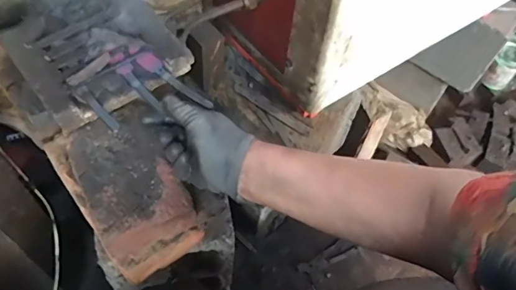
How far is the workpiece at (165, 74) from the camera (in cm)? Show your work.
Edges: (138, 54), (213, 106)
True size ≈ 11.4 cm
Size in the image = √((213 − 138)² + (106 − 54)²) = 91 px
Focal length ≈ 420 px
Depth = focal length × true size ÷ size in the image = 420 × 11.4 ÷ 91 = 52.6 cm
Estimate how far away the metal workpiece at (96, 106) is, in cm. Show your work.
Edges: (78, 87), (118, 129)
True size ≈ 6.7 cm
Size in the image = √((118 − 78)² + (129 − 87)²) = 58 px
Depth = focal length × true size ÷ size in the image = 420 × 6.7 ÷ 58 = 48.5 cm
